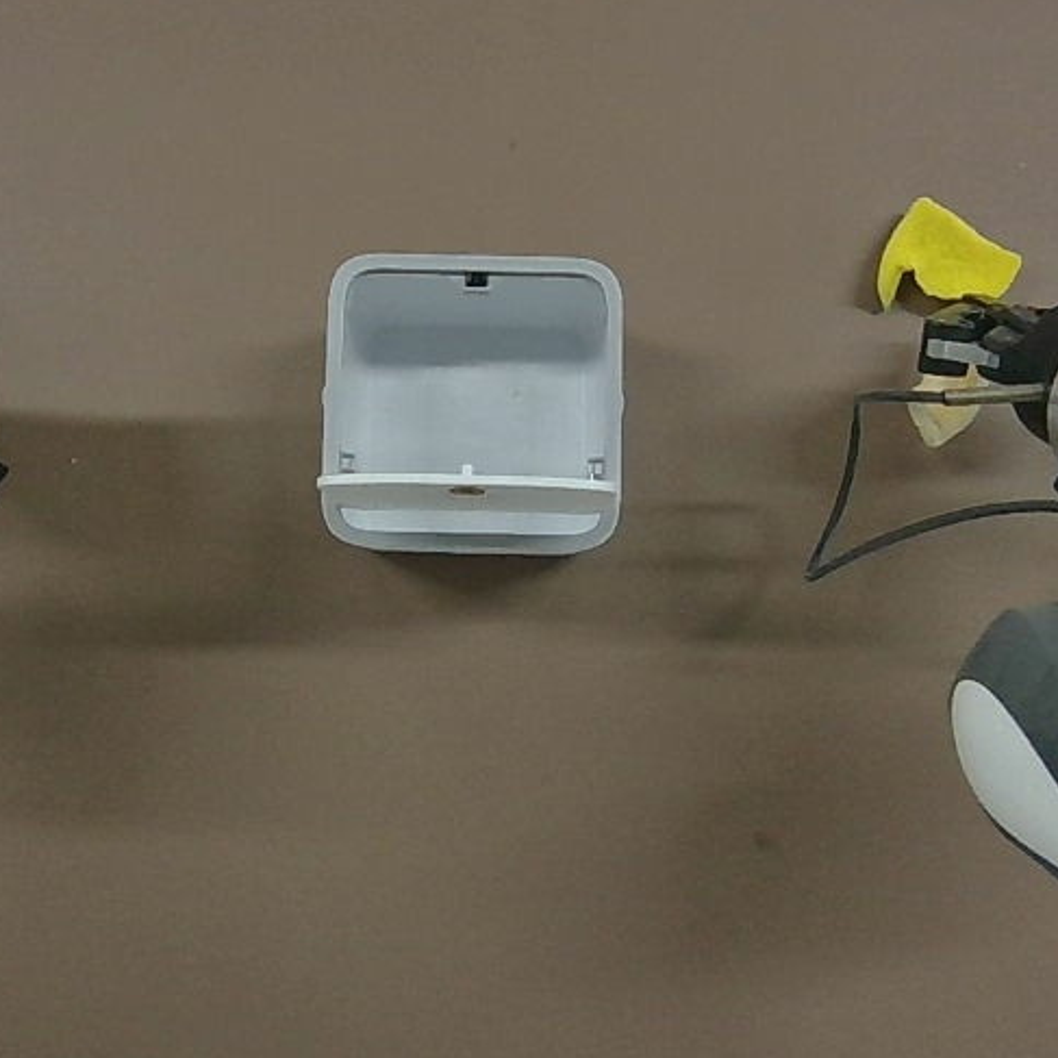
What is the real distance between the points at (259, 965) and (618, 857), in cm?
21.1
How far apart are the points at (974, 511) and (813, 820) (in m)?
0.201
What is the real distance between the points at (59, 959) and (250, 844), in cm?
12.2
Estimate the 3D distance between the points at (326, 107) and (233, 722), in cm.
37.0
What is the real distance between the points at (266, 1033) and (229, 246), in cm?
45.2
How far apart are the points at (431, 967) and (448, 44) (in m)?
0.547
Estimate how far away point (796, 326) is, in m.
0.889
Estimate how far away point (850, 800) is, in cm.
85.4
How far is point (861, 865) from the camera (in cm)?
85.1
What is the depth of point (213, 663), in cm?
85.9
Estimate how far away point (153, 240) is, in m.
0.894
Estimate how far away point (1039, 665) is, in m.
0.556
